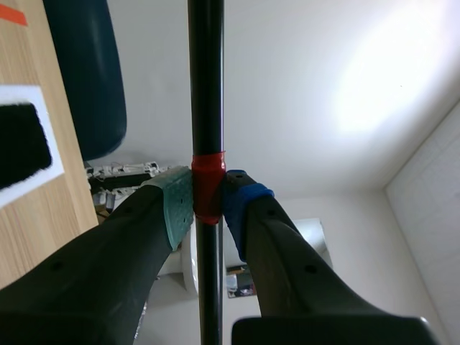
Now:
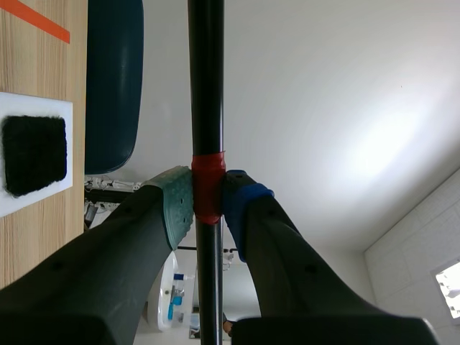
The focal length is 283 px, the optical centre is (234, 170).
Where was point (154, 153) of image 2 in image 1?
[155, 130]
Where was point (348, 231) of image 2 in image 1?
[365, 171]
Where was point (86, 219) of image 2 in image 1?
[107, 207]
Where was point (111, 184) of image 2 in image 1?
[121, 169]
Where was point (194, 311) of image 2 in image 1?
[227, 273]
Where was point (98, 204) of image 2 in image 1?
[115, 191]
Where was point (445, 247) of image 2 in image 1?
out of view
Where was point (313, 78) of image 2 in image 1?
[301, 16]
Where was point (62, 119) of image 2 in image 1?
[32, 105]
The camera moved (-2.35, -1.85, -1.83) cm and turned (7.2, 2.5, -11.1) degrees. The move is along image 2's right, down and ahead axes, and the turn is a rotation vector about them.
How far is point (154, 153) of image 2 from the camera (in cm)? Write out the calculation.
In image 1: (155, 130)
Lens distortion: small
Corrected for the turn = (155, 130) rotated by (-7.2, -2.5, 11.1) degrees = (149, 150)
Parallax in x = 149 - 154 = -5 px, too small to triangulate
Depth: about 170.8 cm
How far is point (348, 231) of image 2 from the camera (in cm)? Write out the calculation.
In image 1: (365, 171)
Lens distortion: small
Corrected for the turn = (365, 171) rotated by (-7.2, -2.5, 11.1) degrees = (346, 230)
Parallax in x = 346 - 348 = -2 px, too small to triangulate
Depth: about 242.3 cm
